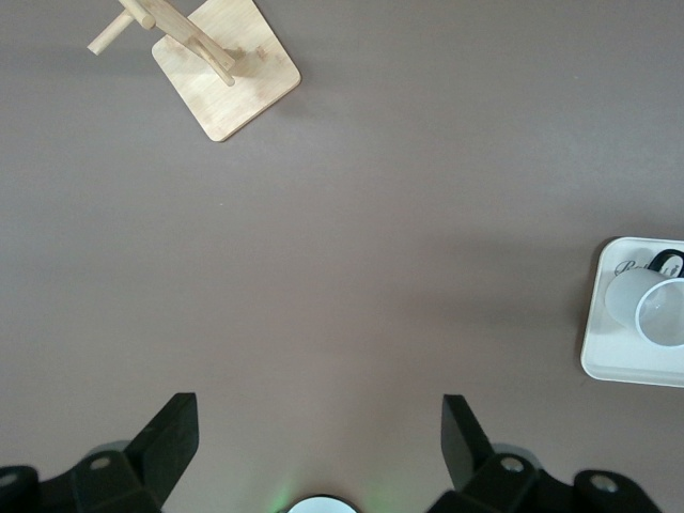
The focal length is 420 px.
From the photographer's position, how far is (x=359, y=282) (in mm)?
636

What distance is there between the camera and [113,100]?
2.007ft

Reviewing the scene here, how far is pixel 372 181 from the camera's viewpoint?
0.61 metres

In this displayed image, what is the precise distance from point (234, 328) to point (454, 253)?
364 mm

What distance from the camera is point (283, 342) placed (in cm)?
66.3

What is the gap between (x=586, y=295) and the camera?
0.61 m

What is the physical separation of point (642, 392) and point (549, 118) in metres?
0.45

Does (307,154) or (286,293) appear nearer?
(307,154)

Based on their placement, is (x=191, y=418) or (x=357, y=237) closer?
(x=191, y=418)

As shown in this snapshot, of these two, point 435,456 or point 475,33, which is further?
point 435,456

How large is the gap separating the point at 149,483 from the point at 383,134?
54.8 cm

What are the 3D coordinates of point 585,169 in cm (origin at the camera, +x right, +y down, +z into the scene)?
(33.9, -13.0, 58.2)

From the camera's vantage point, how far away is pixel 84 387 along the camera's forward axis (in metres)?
0.70

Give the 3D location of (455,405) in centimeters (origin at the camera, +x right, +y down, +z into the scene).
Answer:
(3.7, 4.9, 13.9)

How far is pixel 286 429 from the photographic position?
2.266 ft

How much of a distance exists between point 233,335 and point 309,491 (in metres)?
0.30

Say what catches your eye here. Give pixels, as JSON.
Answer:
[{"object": "cup", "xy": [642, 305]}, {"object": "rack", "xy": [224, 68]}]

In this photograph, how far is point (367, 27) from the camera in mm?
568
